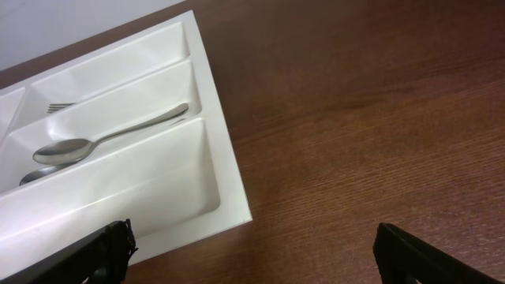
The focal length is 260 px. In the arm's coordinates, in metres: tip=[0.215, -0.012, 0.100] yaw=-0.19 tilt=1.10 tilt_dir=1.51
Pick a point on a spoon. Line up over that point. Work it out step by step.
Spoon: pixel (67, 151)
Going straight down, the gripper lands at: (289, 283)
Gap right in the picture ≈ -0.255 m
Gap up in the picture ≈ 0.145 m
Picture right, in the arm's axes = (cos(yaw), sin(yaw)) = (cos(-0.19), sin(-0.19)) = (0.982, -0.189)
Picture up, in the arm's axes = (-sin(yaw), cos(yaw)) = (0.189, 0.982)
Move = gap right · picture right + gap up · picture up = -0.255 · (0.982, -0.189) + 0.145 · (0.189, 0.982) = (-0.223, 0.191) m
Target = tip + move = (0.215, -0.012) + (-0.223, 0.191) = (-0.008, 0.179) m
Distance to move = √((-0.223)² + 0.191²) = 0.294 m
Already lined up (within 0.02 m)? 0.294 ≥ 0.02, so no
